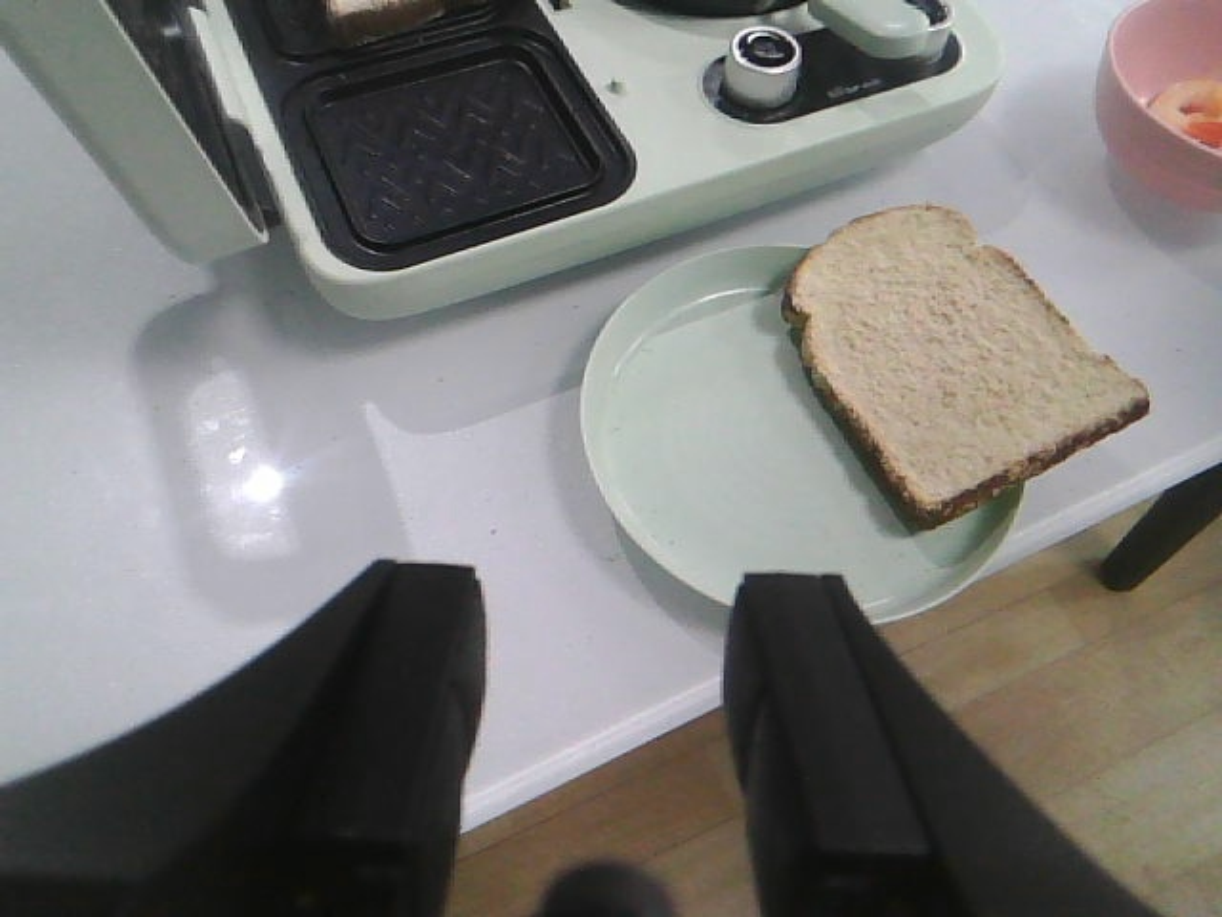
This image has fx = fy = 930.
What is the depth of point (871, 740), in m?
0.083
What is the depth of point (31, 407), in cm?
40.1
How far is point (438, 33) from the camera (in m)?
0.452
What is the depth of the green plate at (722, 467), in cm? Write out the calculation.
Actual size ~ 17.5 cm
Opposite edges: (630, 298), (916, 611)
Size in pixels = sqrt((916 - 630)**2 + (611 - 298)**2) = 424 px
Distance from the camera = focal length * actual size / size in pixels = 930 * 17.5 / 424 = 38.4 cm
